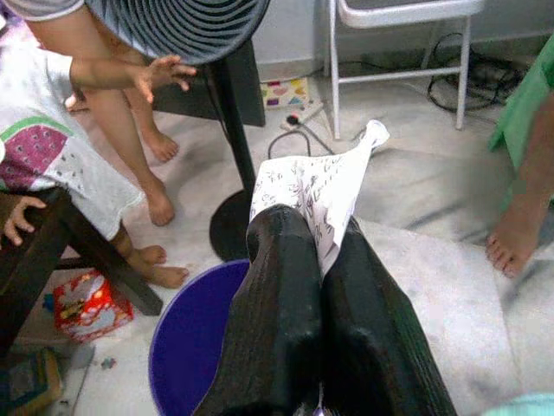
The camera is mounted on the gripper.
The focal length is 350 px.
[request] How far is the crumpled white printed paper at 312,190 from me, looking through this camera?
[reply] About 0.094 m
[request] What is the distance between the camera and the point at 151,126?
[reply] About 1.227 m
[request] Do you think the point at 120,152 or the red packet at 86,305 is closer to the camera?
[reply] The red packet at 86,305
[request] Quick sanity check: the point at 45,172 more than 0.3 m out from the camera?
[reply] Yes
[request] Is the separation between the point at 102,184 and the camera under 0.4 m?
[reply] No
[request] Measure the point at 475,202 to the crumpled white printed paper at 312,190, straight line.
[reply] About 1.031 m
[request] I need to know: is the point at 334,266 nearer the camera than the point at 475,202 is?
[reply] Yes
[request] Find the distance between the point at 338,228 and the camera.
[reply] About 0.071 m
